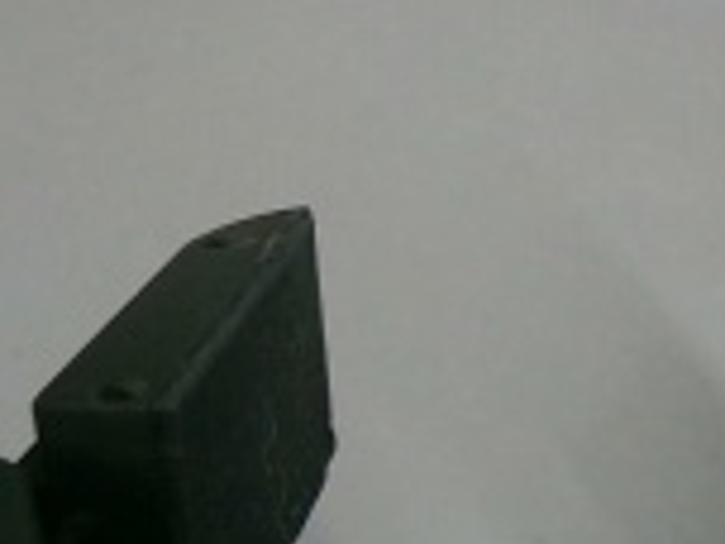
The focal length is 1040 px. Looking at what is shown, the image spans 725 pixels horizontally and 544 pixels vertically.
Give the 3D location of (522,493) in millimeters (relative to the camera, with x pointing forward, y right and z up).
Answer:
(146, 23, -32)

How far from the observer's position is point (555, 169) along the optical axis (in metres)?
0.174

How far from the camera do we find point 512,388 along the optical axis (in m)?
0.155

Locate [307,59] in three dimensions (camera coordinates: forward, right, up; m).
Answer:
(0.203, -0.009, 0.040)

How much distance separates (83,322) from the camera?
0.605 feet

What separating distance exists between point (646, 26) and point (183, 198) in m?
0.088

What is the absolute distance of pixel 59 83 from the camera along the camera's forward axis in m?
0.217

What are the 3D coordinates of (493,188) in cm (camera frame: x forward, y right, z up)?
(17.5, 2.3, 1.4)

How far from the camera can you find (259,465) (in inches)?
3.44

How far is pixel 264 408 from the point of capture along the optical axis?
8.9 centimetres

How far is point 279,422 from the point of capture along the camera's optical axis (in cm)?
9.3

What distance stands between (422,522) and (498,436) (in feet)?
0.054

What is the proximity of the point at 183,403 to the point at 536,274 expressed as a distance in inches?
3.87

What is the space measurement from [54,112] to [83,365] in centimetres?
14.3

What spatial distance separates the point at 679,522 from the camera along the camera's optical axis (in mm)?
137

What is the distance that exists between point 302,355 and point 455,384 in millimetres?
64

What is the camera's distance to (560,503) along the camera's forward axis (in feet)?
0.470
